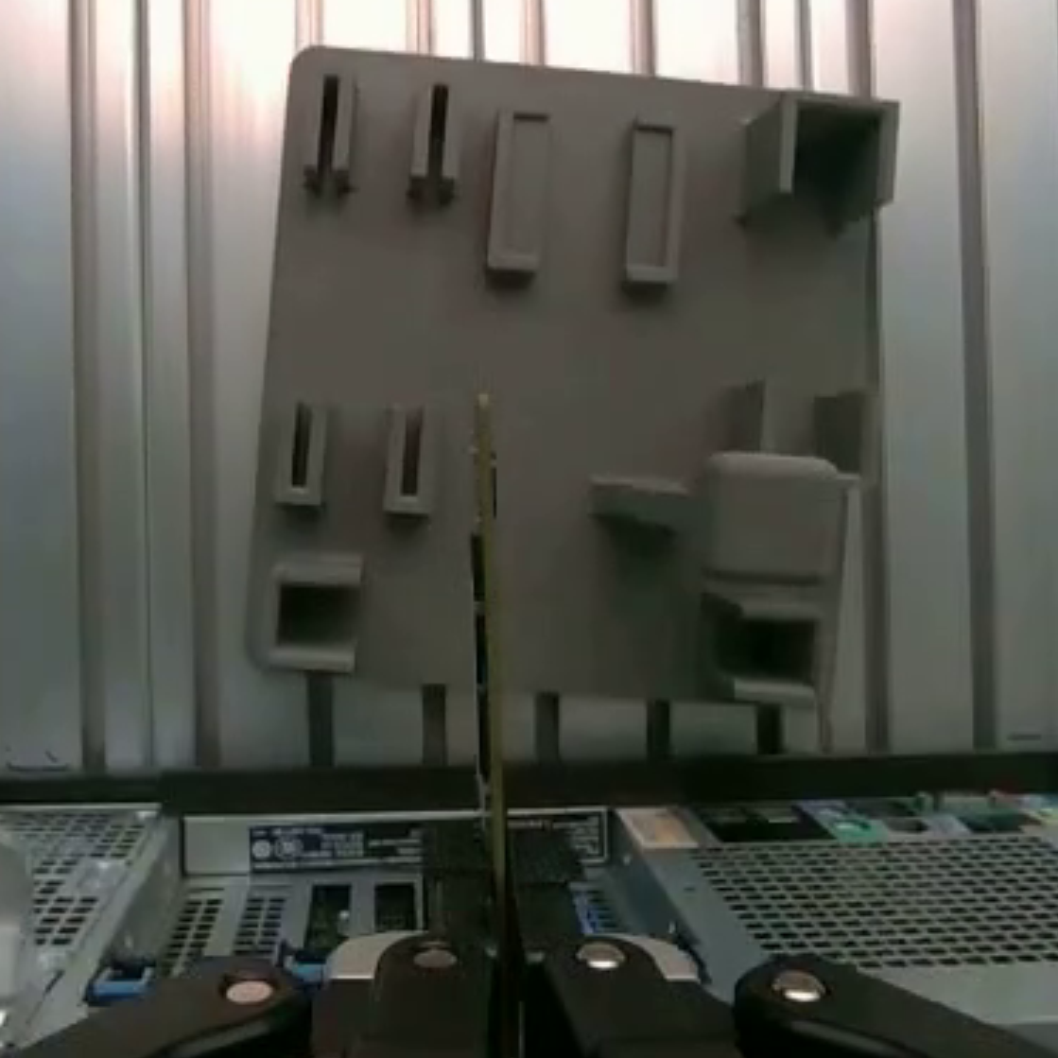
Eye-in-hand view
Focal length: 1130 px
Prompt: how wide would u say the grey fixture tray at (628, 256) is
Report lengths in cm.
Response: 20.0

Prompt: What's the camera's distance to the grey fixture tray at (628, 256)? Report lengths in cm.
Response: 38.3

